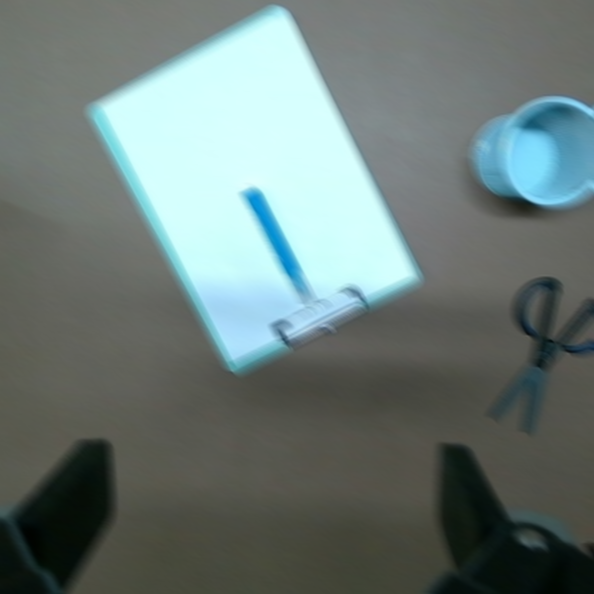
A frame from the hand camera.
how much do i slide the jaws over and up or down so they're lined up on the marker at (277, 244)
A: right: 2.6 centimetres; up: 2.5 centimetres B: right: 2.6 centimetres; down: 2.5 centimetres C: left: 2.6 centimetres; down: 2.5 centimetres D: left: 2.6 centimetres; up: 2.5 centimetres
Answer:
D
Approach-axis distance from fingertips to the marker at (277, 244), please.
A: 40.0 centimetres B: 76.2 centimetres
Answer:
A
